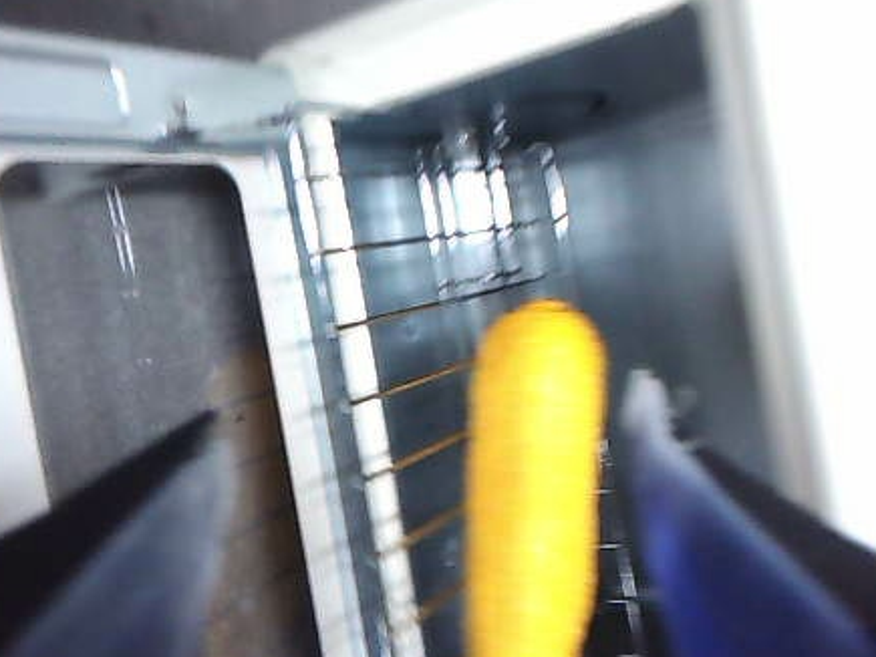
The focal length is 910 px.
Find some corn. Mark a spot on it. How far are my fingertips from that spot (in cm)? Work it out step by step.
Where the fingertips would meet: at (438, 434), depth ≈ 13.4 cm
Corn: at (534, 506), depth ≈ 29.4 cm
Forward = object depth - fingertip depth = 29.4 - 13.4 = 16.0 cm
Right of the fingertips ≈ 3.1 cm
Down from the fingertips ≈ 5.4 cm
Straight-line distance = √(forward² + right² + down²) = √(16.0² + 3.1² + 5.4²) = 17.2 cm
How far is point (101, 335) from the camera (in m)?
0.294
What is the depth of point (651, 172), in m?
0.478
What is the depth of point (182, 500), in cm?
10.5
